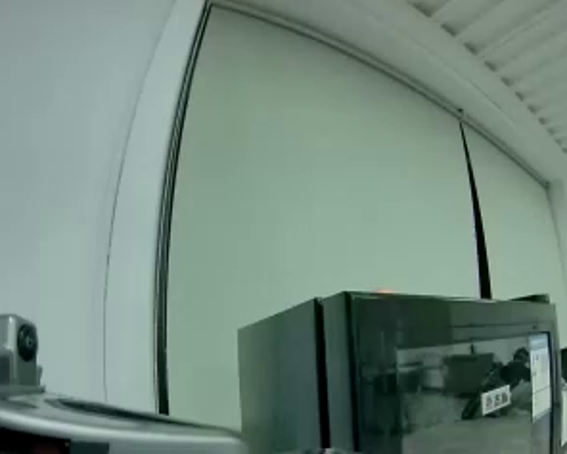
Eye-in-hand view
Does pixel (209, 69) fall at a range of less than 200 cm from the camera? Write 1 for yes and 0 for no.
Answer: 1
How far does the camera sit from pixel (267, 148)?
Answer: Depth: 111.1 cm.
Checking: how far is pixel (144, 131) from pixel (267, 148)?
Answer: My estimate is 46.6 cm.
Identify whichever of pixel (144, 131) and pixel (443, 257) lies farther from the camera.
Answer: Looks like pixel (443, 257).
Give me the range from the camera to pixel (150, 171).
Answer: Somewhere near 71.5 cm.
